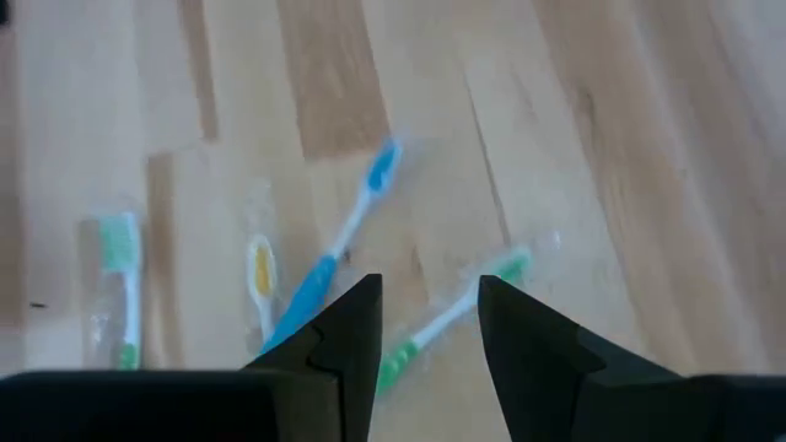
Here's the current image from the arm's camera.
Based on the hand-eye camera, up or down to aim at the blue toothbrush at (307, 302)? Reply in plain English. Down.
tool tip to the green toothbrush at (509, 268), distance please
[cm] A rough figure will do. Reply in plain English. Around 9 cm, I'd say.
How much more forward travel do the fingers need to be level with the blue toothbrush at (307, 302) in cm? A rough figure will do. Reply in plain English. Around 6 cm to go.
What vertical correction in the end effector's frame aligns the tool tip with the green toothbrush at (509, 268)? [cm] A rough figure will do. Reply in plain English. Shift 3 cm down.
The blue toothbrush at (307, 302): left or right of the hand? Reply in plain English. Going by the photo, left.
